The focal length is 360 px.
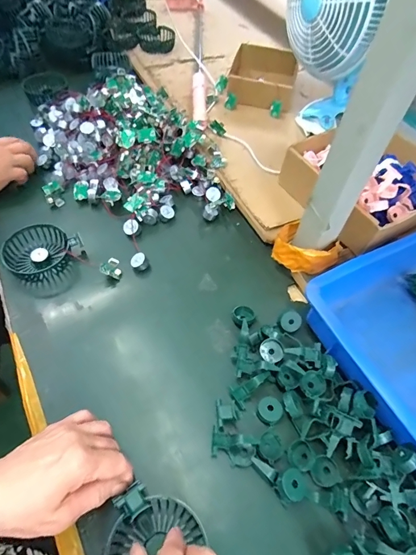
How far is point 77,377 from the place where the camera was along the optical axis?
0.43 m

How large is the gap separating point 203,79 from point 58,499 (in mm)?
746

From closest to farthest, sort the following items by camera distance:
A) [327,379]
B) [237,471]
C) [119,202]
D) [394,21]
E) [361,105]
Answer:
[394,21] < [361,105] < [237,471] < [327,379] < [119,202]

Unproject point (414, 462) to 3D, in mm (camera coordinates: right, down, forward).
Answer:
(198, 178, 341)

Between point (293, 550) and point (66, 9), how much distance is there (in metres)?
1.09

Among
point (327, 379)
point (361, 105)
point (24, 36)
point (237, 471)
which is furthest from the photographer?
point (24, 36)

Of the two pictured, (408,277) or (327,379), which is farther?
(408,277)

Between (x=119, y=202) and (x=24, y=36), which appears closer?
(x=119, y=202)

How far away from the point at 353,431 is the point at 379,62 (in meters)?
0.36

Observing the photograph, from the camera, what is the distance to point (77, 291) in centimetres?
50.1

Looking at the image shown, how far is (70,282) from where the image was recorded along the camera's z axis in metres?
0.51

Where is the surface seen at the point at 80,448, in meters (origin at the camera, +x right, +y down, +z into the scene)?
(-0.109, 0.147, 0.304)

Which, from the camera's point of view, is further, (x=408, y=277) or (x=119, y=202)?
(x=119, y=202)

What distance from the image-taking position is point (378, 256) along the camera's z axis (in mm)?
459

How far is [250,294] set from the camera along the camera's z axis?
0.51 m

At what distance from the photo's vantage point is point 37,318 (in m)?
0.47

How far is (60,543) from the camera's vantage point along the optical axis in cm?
33.8

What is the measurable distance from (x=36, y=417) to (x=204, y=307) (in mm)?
237

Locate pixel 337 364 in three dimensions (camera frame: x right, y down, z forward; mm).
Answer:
(149, 100, 409)

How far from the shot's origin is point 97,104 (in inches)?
24.51

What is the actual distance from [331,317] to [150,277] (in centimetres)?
25.5

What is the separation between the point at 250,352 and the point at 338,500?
17.4cm

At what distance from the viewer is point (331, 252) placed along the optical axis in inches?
18.72
